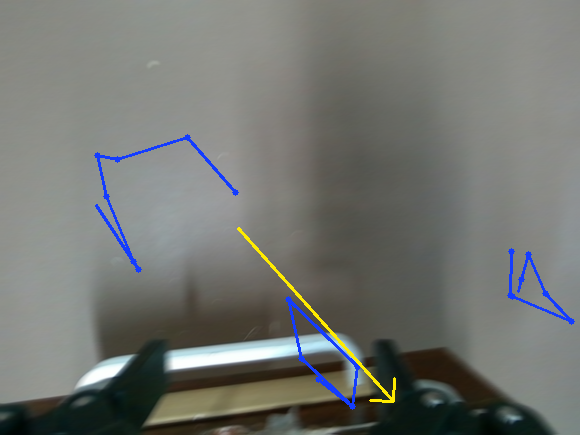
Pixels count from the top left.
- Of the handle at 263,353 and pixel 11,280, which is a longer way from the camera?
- Pixel 11,280
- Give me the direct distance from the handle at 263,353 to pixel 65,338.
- 24.4 cm
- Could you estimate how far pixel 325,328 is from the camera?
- 37.0 cm
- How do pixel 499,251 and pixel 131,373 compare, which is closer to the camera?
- Pixel 131,373
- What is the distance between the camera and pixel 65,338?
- 34.2 cm
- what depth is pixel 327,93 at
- 34.5 cm
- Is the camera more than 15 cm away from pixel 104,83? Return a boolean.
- True
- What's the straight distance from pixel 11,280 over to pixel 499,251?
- 49.7 cm
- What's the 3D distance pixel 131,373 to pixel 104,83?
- 29.3 cm
